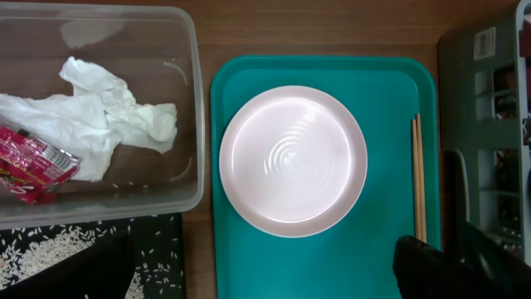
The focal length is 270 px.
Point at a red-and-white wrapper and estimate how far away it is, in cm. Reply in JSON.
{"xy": [33, 167], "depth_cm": 28.8}
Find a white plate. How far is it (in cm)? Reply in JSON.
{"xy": [292, 160], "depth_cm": 34.8}
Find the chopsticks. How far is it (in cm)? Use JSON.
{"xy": [416, 175], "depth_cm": 37.3}
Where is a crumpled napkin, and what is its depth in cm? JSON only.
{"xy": [92, 117], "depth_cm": 29.8}
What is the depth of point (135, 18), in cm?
24.4
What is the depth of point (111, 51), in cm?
31.4
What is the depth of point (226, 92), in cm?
34.2
